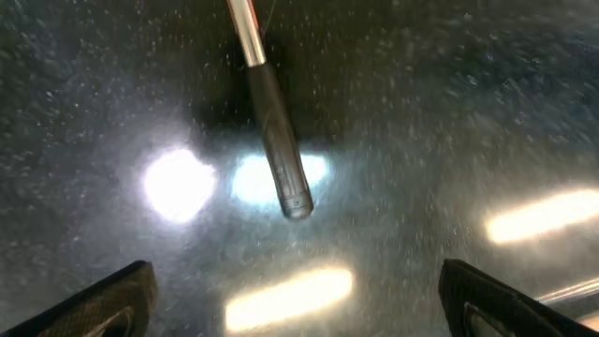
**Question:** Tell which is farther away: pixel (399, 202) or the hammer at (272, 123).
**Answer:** pixel (399, 202)

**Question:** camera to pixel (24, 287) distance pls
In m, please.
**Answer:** 0.175 meters

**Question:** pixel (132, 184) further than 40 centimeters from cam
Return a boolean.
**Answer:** false

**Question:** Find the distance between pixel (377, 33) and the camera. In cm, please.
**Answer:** 15.6 centimeters

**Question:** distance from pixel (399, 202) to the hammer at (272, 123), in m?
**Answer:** 0.097 meters

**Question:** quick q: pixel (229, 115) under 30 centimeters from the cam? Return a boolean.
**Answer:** true

